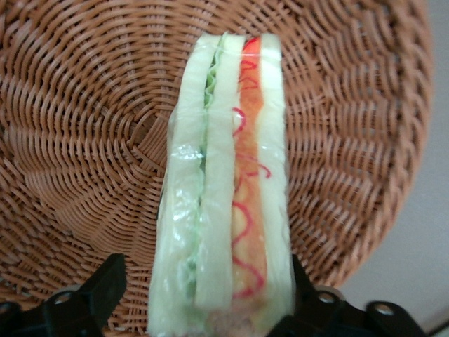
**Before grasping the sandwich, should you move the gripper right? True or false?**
True

